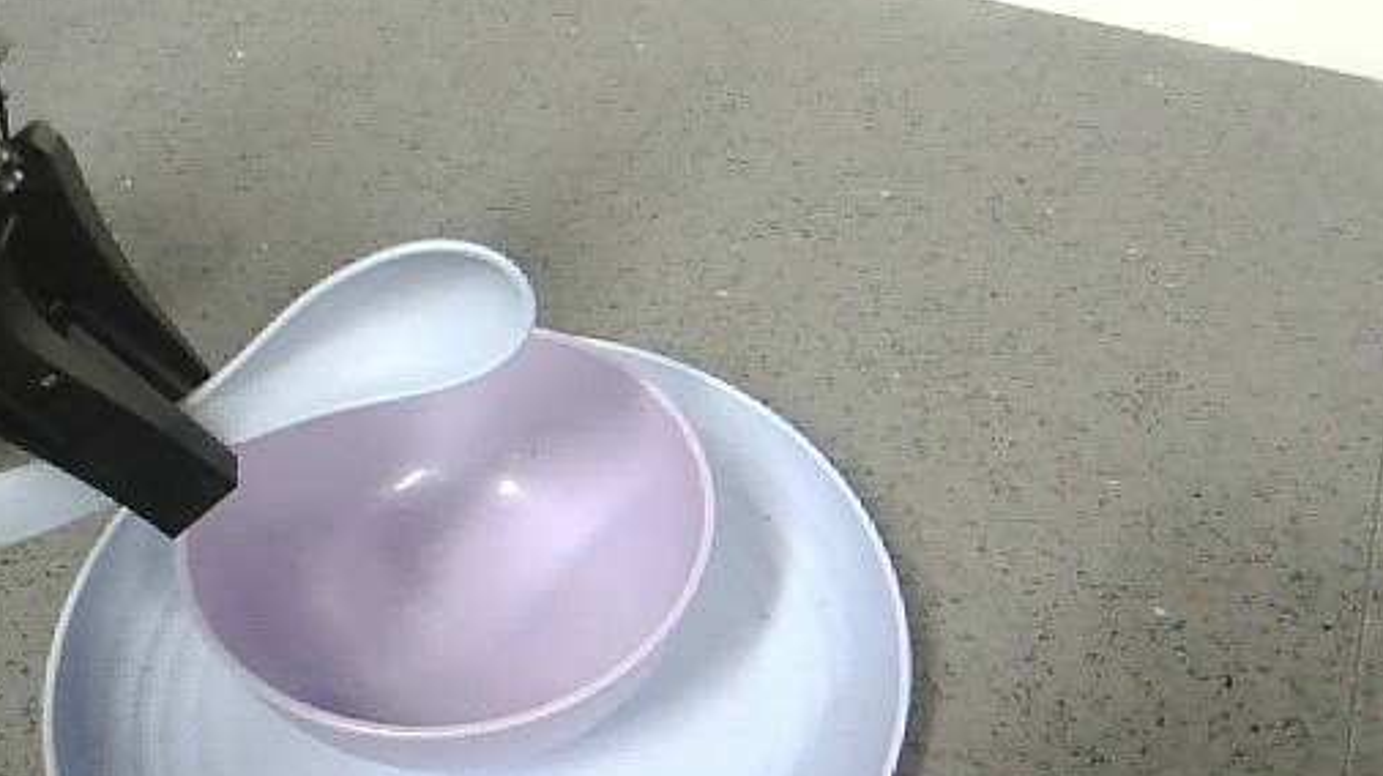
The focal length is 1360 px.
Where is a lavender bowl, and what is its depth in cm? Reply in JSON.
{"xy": [449, 569], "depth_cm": 38.2}
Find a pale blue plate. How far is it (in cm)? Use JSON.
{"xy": [777, 703], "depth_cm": 36.3}
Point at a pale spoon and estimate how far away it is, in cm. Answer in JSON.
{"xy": [392, 312], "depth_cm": 30.3}
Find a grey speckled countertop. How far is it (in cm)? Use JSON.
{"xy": [1132, 389], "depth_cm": 44.2}
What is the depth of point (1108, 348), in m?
0.454
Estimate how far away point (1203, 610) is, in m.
0.391
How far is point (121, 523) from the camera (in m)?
0.375
